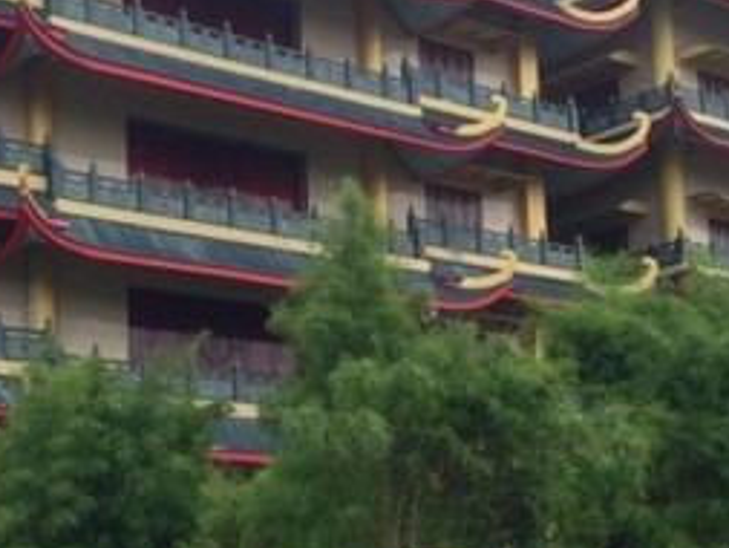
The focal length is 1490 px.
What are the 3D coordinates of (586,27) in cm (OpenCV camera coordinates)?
(404, -446, 2760)

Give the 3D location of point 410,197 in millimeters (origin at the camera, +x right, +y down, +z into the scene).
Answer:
(777, -1272, 25277)

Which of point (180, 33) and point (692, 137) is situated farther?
point (692, 137)

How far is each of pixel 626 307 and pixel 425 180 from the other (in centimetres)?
1112

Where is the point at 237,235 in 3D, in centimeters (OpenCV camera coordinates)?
(-180, -54, 2127)

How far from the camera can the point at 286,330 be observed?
37.5 feet

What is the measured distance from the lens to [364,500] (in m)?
10.4

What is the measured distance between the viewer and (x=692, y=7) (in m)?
30.3

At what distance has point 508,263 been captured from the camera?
23076 millimetres

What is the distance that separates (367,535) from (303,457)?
0.74 metres

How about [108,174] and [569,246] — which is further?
[569,246]

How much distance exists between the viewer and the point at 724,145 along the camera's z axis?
2821cm

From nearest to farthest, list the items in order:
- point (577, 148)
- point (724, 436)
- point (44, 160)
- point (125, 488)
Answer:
point (125, 488) < point (724, 436) < point (44, 160) < point (577, 148)

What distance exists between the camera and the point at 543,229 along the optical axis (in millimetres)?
26742

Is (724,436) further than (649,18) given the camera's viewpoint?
No

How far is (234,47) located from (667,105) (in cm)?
939

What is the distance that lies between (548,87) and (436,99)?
20.7 feet

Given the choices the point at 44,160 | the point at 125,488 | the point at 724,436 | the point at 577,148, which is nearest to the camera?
the point at 125,488

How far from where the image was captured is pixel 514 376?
34.9 ft

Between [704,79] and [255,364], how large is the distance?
13.3m

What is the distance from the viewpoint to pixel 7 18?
65.2 feet

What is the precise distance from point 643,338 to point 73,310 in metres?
9.58

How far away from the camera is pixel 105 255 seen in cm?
1933
